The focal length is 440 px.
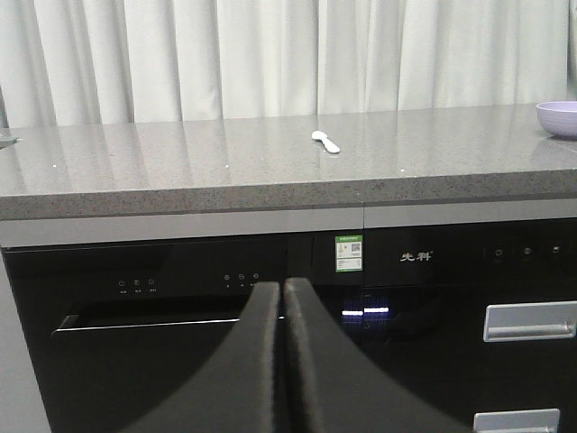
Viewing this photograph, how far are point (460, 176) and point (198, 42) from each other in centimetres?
83.5

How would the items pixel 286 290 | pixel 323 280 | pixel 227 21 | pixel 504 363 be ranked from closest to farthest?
pixel 286 290 → pixel 323 280 → pixel 504 363 → pixel 227 21

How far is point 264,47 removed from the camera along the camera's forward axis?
1253 millimetres

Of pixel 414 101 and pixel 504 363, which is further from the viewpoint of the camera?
pixel 414 101

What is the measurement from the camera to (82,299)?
0.769 m

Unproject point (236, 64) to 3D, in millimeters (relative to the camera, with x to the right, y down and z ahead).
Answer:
(-115, -373, 1257)

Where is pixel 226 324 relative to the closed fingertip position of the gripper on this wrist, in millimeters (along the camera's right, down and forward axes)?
(-87, 183, 642)

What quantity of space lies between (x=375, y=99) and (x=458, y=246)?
0.649 metres

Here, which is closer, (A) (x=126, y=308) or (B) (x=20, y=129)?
(A) (x=126, y=308)

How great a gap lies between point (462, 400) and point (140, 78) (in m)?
1.109

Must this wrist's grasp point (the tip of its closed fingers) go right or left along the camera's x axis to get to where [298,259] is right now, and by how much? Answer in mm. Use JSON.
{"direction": "right", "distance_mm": 35}

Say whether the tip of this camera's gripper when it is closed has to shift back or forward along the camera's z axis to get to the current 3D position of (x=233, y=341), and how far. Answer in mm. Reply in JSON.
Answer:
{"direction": "back", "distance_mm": 34}

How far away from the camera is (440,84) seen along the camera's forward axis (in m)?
1.283

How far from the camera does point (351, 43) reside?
1249 millimetres

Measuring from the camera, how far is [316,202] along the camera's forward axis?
71.0 cm

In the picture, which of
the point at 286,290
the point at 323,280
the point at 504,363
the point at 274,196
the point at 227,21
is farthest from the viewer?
the point at 227,21

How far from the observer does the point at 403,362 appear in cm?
82.7

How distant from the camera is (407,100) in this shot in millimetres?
1284

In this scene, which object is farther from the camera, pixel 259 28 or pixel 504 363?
pixel 259 28

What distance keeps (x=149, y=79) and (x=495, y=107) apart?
3.174 ft

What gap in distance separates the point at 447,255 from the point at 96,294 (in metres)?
0.595

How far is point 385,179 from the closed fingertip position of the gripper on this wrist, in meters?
0.598

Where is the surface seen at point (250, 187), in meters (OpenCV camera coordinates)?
(-0.043, -0.017, 0.697)

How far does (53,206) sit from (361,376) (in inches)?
28.74

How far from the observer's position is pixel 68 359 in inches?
31.62

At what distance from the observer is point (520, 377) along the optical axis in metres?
0.842

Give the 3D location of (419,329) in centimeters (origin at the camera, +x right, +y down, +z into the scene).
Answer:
(25.2, 23.3, 80.4)
